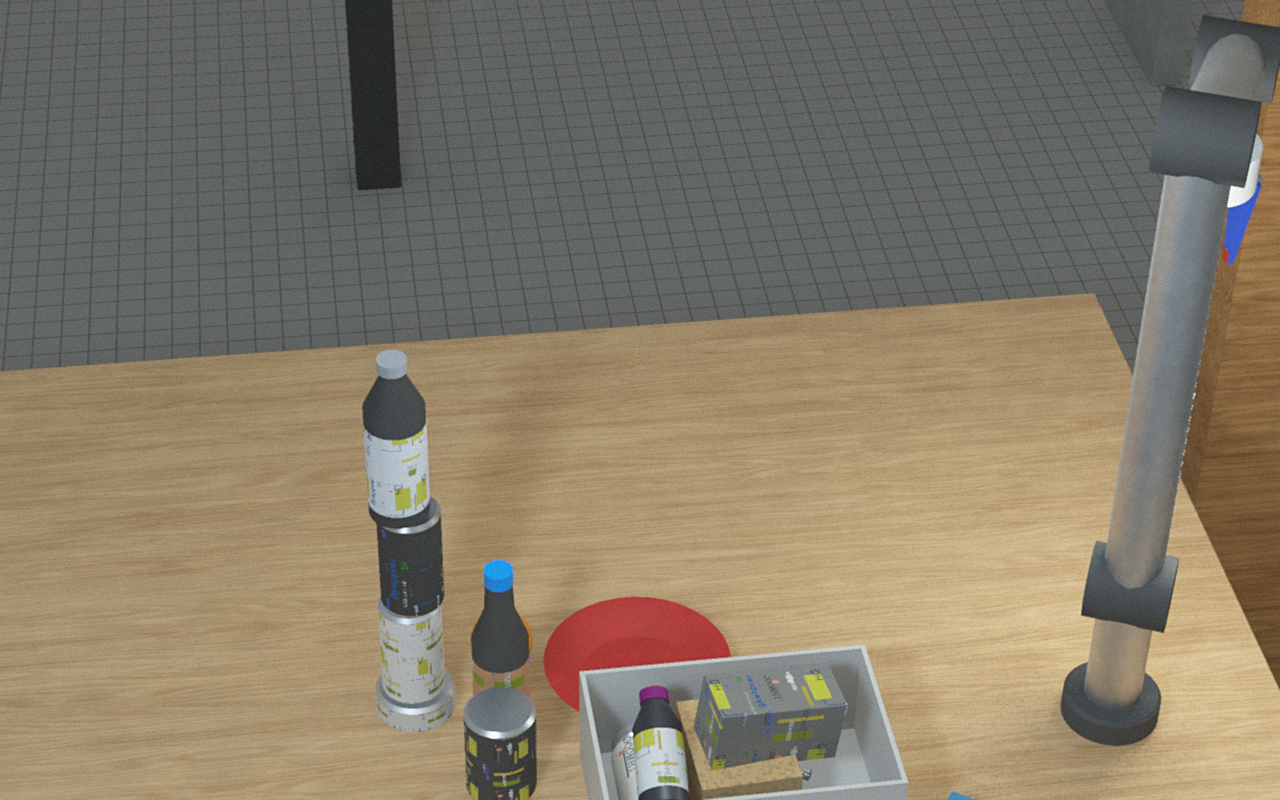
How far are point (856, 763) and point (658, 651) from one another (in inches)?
10.51

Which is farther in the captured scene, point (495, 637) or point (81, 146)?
point (81, 146)

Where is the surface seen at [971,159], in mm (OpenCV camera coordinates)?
(642, -466, 5198)

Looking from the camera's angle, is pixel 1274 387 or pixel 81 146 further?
pixel 81 146

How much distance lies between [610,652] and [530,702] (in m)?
0.230

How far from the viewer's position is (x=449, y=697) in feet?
9.374

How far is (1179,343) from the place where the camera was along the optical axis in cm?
254.9

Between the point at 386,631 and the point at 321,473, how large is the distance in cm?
45.5

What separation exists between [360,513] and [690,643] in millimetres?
445

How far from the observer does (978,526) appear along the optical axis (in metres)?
3.139

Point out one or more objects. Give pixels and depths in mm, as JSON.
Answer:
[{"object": "can", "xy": [411, 655], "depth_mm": 2796}]

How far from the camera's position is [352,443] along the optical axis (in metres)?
3.246

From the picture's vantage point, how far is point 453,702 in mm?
2871

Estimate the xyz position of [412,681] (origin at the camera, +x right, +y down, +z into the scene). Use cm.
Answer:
(-23.9, 29.6, 281.9)

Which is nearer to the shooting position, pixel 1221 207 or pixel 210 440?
pixel 1221 207

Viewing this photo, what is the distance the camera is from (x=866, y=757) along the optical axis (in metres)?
2.816

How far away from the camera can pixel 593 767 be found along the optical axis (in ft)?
8.866

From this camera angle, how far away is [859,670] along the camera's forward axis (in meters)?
2.816
